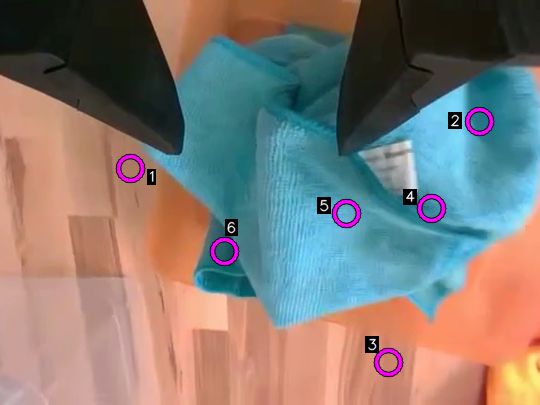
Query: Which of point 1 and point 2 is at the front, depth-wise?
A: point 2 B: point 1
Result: A
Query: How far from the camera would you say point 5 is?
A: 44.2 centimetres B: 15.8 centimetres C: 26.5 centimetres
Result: B
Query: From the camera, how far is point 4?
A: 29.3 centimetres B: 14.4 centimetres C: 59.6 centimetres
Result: B
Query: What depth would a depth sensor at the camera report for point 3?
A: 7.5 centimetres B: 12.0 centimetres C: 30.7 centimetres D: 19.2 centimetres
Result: C
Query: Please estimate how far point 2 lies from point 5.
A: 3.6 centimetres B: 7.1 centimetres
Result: B
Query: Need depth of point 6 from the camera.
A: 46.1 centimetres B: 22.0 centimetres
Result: B
